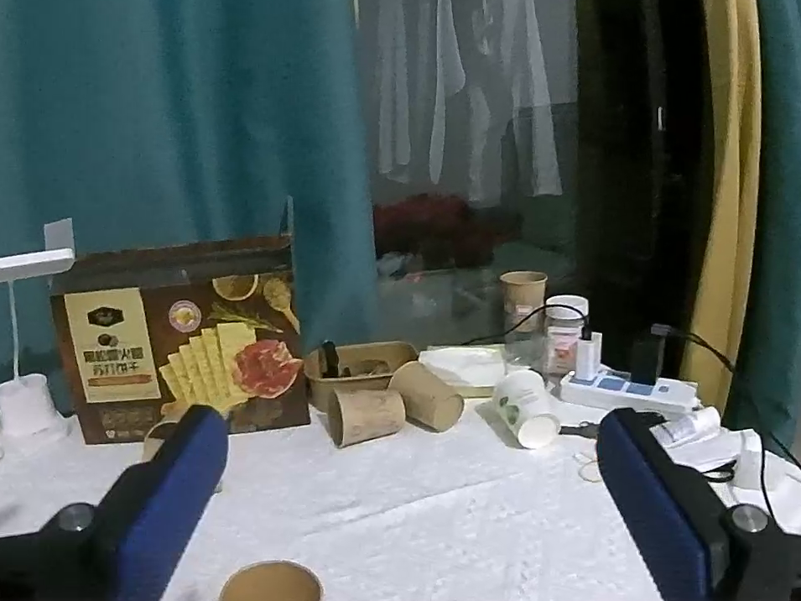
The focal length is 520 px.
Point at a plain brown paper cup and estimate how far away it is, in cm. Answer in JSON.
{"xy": [431, 404], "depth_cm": 63.5}
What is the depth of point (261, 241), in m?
0.618
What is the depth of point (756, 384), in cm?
93.9
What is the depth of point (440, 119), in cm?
116.4
